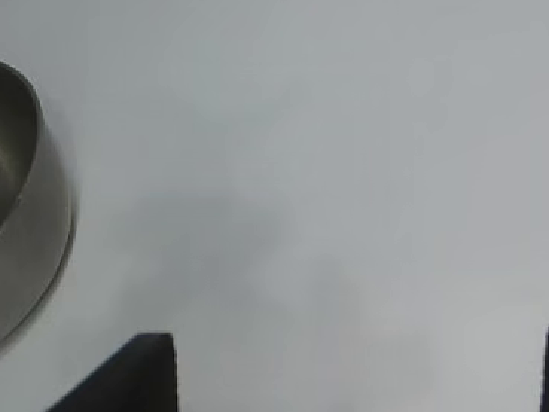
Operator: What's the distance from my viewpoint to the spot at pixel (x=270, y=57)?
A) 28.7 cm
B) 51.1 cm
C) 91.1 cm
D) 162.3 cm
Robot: B) 51.1 cm
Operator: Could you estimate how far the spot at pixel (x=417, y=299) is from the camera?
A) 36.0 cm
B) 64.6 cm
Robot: A) 36.0 cm
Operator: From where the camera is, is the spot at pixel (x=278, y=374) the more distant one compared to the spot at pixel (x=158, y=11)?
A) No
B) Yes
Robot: A) No
